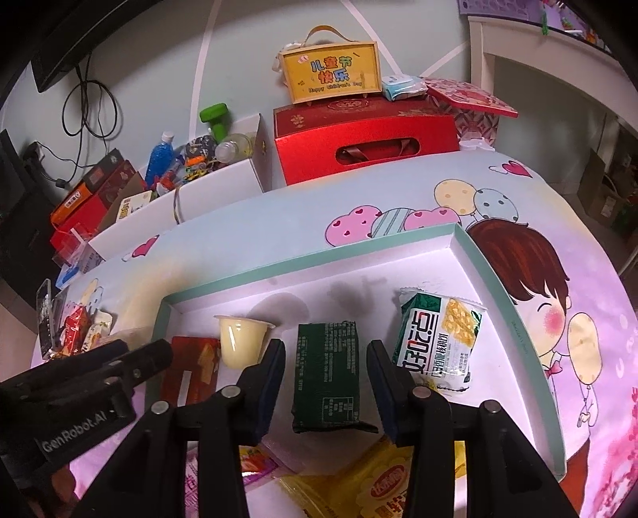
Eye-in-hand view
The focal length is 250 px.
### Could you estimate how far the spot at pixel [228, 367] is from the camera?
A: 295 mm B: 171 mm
B

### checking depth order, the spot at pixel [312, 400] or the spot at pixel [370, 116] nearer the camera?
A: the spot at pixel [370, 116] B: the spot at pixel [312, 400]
B

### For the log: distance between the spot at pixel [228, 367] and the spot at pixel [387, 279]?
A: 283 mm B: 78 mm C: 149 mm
C

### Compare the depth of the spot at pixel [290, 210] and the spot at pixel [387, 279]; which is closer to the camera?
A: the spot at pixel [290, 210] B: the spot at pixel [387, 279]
B

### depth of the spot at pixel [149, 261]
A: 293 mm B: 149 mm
A

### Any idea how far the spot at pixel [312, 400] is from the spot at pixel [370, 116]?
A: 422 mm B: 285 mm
A

